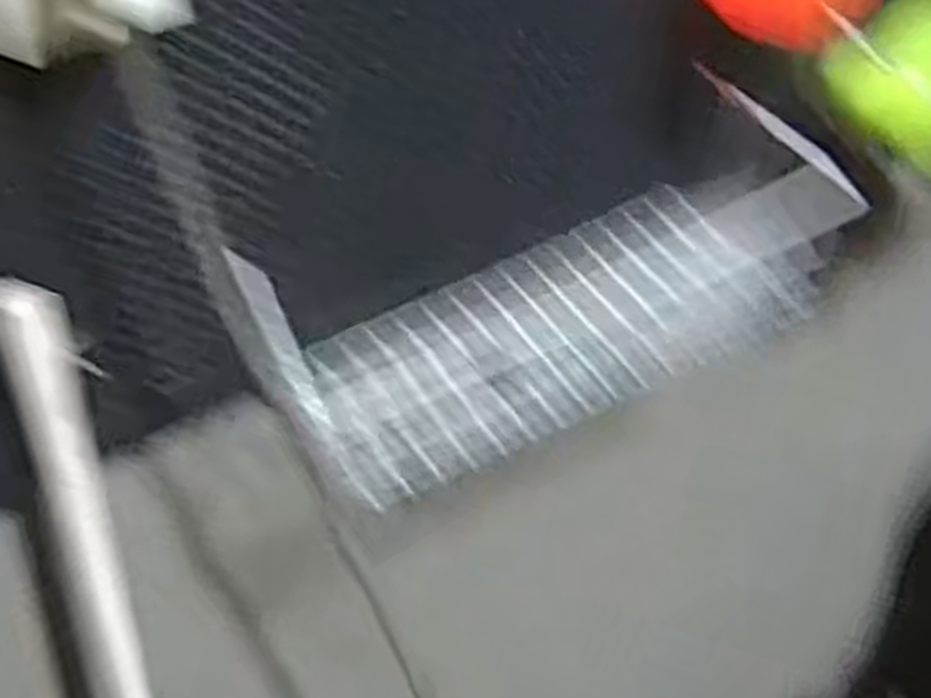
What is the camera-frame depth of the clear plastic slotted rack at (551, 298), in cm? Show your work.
Edges: (267, 396), (820, 148)
True size across the line of sight ≈ 41.5 cm
Apparent size = √((820 − 267)² + (396 − 148)²) = 606 px
Focal length ≈ 1190 px
Depth = focal length × true size ÷ apparent size = 1190 × 41.5 ÷ 606 = 81.5 cm
